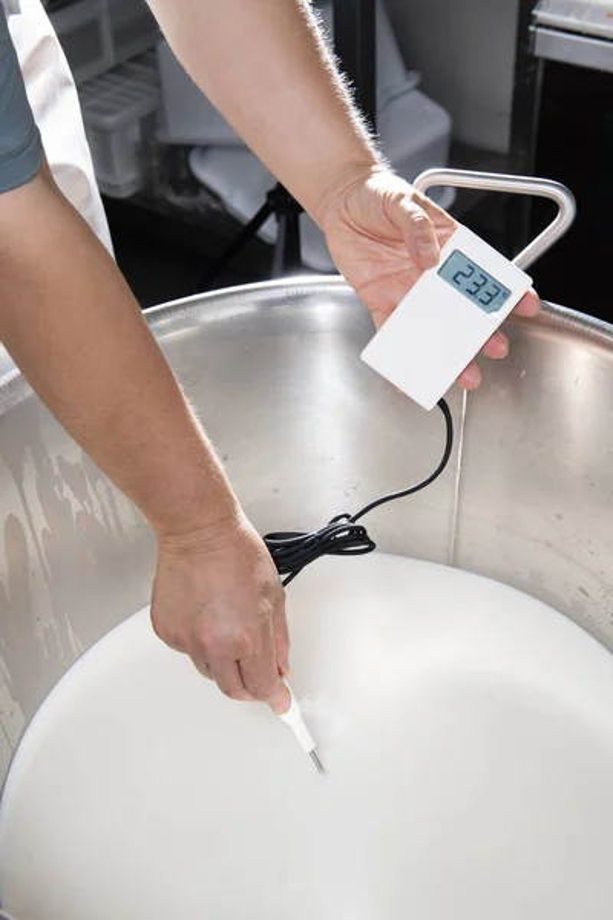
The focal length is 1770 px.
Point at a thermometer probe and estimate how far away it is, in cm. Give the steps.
Position in the image: (301, 730)
Edge pixels: (284, 681), (321, 772)
Size in the image = √((321 - 284)² + (772 - 681)²) = 98 px
True size ≈ 7.5 cm
Distance from the camera = focal length × true size / size in the image = 1770 × 7.5 / 98 = 135.5 cm
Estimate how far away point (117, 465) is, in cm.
117.7
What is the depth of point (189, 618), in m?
1.232
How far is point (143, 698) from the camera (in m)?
1.472
